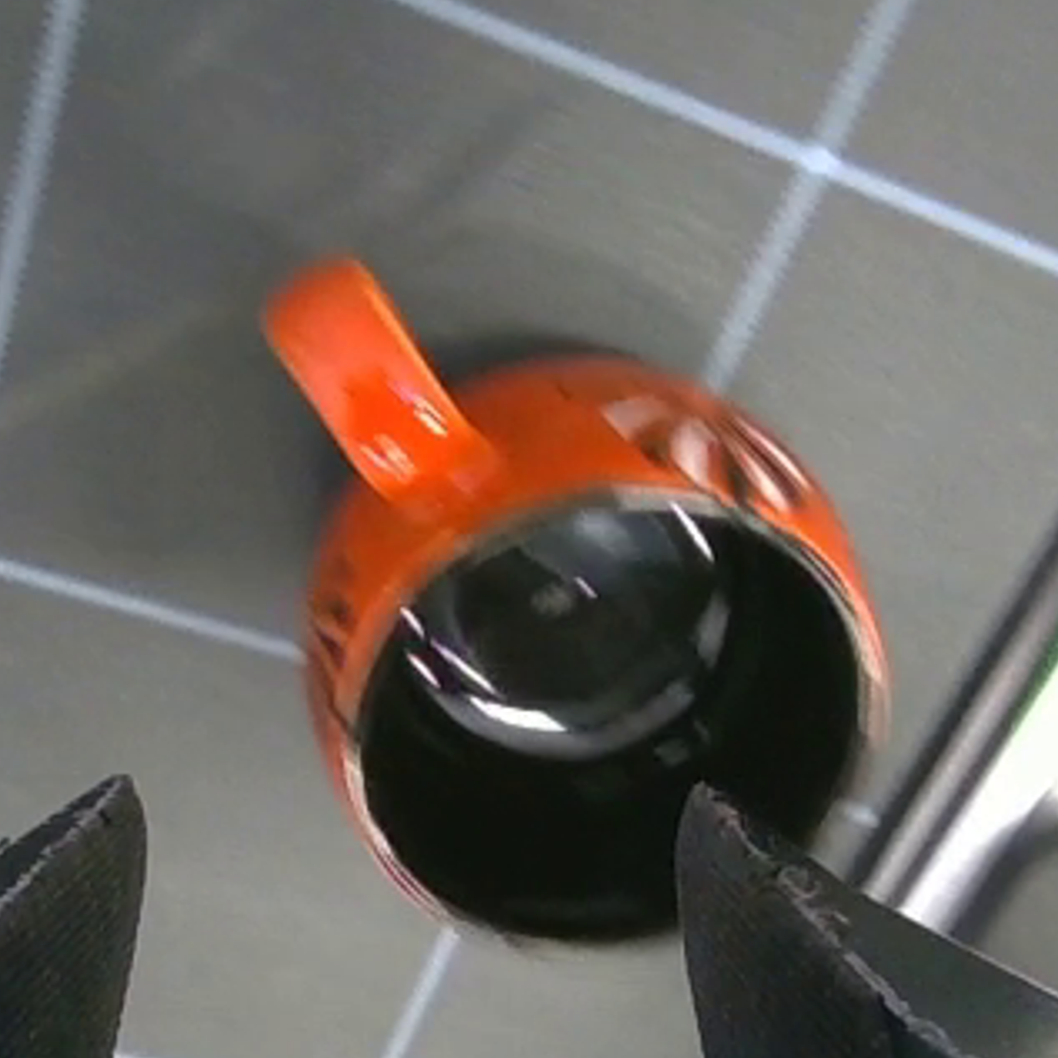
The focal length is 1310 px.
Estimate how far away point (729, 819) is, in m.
0.137
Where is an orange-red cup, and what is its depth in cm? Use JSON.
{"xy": [585, 592], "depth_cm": 21.7}
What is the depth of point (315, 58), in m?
0.185
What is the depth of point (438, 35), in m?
0.185
